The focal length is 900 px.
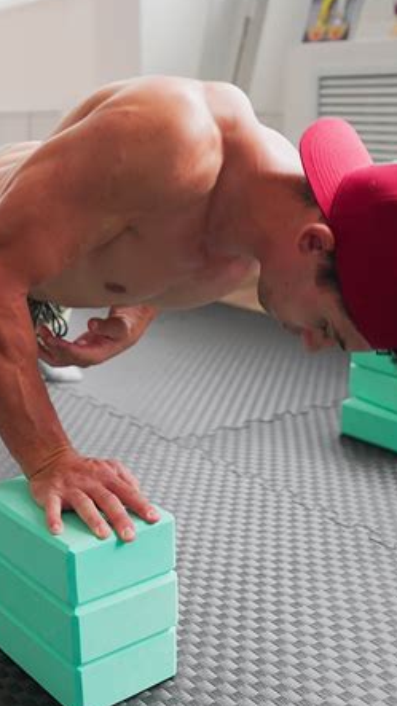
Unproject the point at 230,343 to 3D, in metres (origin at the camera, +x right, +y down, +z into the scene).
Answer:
(0.10, -0.03, 2.89)

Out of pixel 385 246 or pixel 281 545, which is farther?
pixel 281 545

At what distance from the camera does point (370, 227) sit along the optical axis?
1.05 m

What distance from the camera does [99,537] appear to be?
1086 mm

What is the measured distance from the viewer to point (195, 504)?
5.75 ft

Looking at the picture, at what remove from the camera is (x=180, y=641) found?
1327 millimetres

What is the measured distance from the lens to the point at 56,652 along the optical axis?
3.73 ft

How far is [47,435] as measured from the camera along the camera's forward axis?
1186 mm

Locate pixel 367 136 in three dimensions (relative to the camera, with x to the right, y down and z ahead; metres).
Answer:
(0.56, -0.72, 3.10)

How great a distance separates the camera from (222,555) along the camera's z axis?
1.56 meters

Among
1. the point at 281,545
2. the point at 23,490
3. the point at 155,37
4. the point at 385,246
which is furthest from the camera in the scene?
the point at 155,37

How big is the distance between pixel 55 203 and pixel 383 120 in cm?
212

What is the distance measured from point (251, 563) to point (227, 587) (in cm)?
9

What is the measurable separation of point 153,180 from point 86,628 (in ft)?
1.86

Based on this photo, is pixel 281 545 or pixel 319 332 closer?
pixel 319 332

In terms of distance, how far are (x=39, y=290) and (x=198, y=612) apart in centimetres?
56

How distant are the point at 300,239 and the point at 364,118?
6.93 ft

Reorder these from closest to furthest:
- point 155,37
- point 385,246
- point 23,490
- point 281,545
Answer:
1. point 385,246
2. point 23,490
3. point 281,545
4. point 155,37

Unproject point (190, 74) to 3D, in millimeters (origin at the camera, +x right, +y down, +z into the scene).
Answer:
(-36, -1118, 3710)

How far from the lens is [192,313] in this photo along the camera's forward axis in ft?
11.0

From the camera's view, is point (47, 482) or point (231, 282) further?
point (231, 282)

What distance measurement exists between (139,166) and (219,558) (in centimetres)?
73

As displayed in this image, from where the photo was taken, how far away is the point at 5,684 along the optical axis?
1.22 metres
